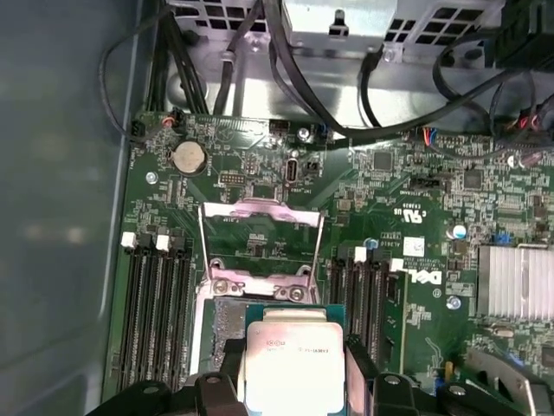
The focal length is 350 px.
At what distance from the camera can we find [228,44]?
0.799 ft

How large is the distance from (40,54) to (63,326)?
126mm

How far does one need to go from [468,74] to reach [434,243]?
125 mm

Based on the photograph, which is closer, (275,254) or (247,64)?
(275,254)

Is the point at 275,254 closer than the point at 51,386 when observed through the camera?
No

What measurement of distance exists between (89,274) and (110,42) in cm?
13.1

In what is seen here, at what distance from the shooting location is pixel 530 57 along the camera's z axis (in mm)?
165

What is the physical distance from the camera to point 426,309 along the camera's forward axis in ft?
0.693

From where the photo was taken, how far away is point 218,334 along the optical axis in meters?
0.207

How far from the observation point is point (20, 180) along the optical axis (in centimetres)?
13.4

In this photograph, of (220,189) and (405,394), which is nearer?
(405,394)

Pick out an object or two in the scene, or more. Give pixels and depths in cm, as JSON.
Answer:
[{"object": "motherboard", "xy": [415, 191], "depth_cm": 21.7}, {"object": "cpu cover", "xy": [260, 211], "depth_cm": 21.6}]

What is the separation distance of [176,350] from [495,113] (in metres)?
0.262

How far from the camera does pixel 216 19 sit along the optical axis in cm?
22.3

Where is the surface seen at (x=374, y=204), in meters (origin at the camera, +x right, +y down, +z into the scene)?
(0.063, -0.004, 0.217)

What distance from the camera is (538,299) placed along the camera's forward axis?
20.1cm

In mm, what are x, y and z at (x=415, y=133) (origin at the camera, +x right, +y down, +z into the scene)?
(90, -51, 220)

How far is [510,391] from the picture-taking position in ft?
0.495
